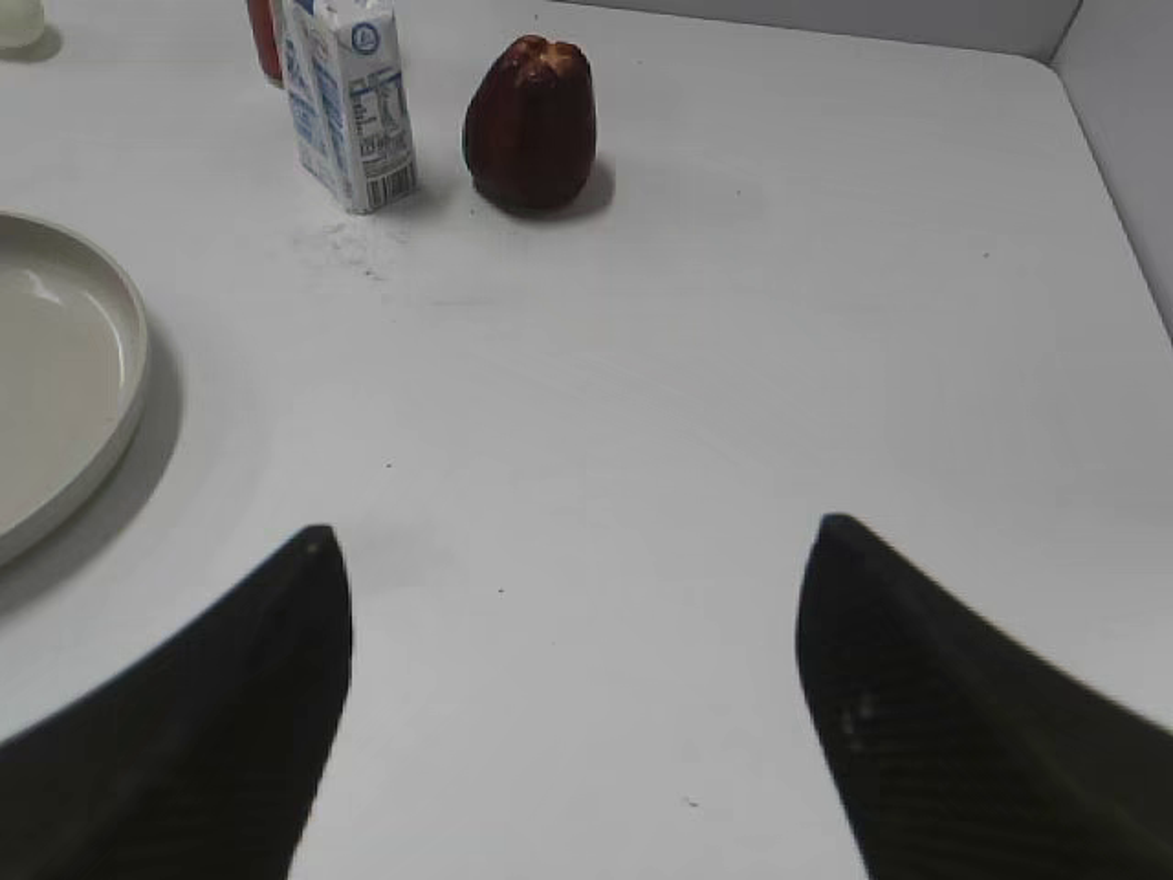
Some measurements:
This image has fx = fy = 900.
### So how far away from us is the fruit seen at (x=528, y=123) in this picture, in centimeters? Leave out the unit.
46.1

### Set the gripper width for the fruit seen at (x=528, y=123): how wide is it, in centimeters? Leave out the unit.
7.1

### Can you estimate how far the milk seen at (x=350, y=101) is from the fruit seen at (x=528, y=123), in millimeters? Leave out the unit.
88

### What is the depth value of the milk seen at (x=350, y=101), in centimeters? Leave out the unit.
45.0

